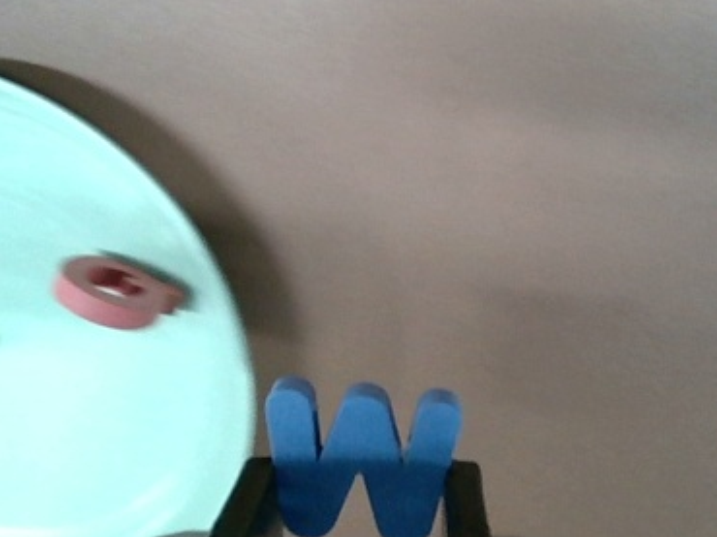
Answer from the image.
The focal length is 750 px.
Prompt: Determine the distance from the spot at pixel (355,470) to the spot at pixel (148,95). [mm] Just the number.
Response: 139

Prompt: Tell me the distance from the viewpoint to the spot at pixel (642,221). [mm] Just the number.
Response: 228

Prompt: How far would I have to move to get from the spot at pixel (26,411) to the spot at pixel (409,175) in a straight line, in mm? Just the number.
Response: 159

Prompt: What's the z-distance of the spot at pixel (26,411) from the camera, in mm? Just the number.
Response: 271

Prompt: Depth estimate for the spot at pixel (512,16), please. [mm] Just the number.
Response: 211

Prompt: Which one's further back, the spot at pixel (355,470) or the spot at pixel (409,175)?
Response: spot at pixel (409,175)

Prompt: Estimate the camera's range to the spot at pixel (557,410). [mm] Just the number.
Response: 254

